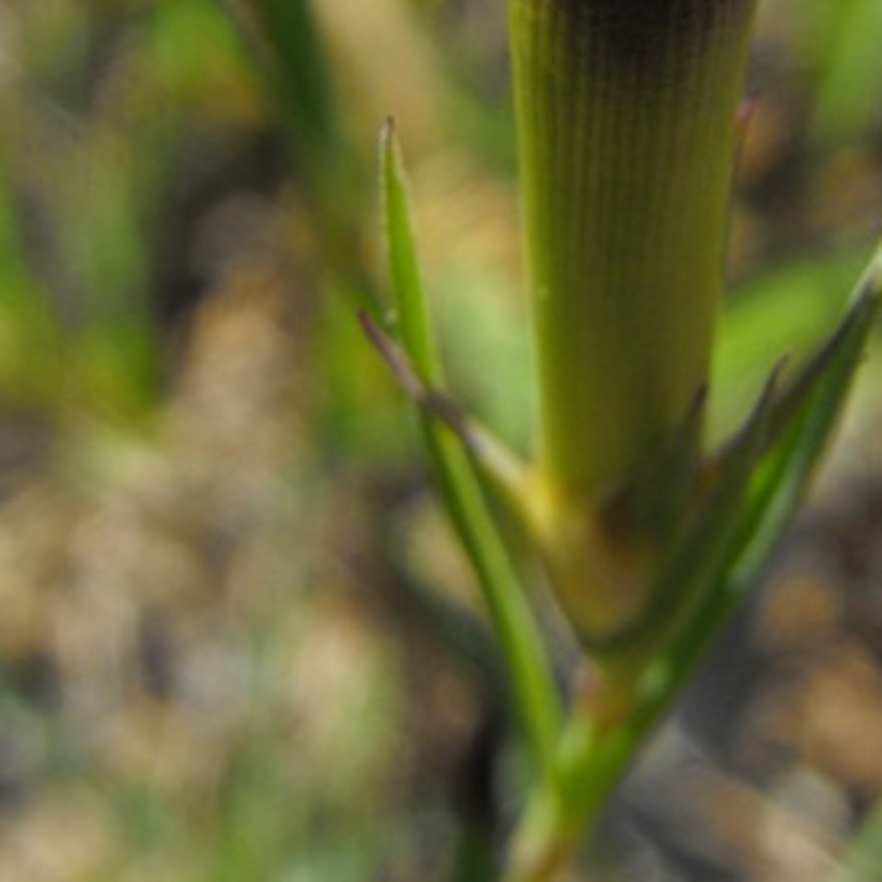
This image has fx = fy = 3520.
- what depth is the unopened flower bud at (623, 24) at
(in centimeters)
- 5.0 cm
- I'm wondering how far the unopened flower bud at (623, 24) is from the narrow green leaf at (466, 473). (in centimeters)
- 1.1 cm
